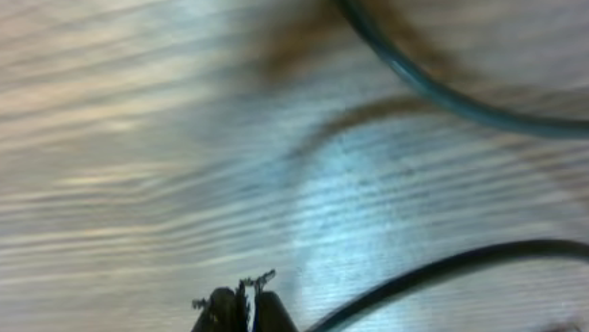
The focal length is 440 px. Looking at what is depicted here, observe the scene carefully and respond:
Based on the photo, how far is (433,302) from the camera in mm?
160

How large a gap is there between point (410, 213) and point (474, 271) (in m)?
0.033

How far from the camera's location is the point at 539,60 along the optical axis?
11.0cm

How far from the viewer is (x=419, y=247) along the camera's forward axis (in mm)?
146

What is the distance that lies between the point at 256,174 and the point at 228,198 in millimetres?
14

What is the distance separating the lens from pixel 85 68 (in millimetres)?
119

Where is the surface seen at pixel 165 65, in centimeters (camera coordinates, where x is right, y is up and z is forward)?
(-3.5, 2.8, 11.7)

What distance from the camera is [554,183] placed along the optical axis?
0.129m

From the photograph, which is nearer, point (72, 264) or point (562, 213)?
point (562, 213)

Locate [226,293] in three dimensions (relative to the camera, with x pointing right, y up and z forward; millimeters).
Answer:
(-13, -25, 86)

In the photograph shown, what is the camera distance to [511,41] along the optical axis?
10.8 centimetres

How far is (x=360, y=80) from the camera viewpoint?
0.381 ft

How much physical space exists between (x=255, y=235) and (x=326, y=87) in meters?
0.059

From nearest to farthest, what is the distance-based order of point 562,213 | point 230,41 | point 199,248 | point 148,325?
point 230,41 → point 562,213 → point 199,248 → point 148,325

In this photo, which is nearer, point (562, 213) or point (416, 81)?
point (416, 81)

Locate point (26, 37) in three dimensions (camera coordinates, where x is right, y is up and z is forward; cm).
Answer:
(-7.5, 3.6, 11.5)

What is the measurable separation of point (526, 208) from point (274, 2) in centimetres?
9.4

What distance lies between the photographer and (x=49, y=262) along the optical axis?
16.7 cm

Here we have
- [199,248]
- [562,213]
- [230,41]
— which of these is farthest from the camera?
[199,248]

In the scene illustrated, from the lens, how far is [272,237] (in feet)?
0.490

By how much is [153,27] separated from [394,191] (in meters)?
0.083
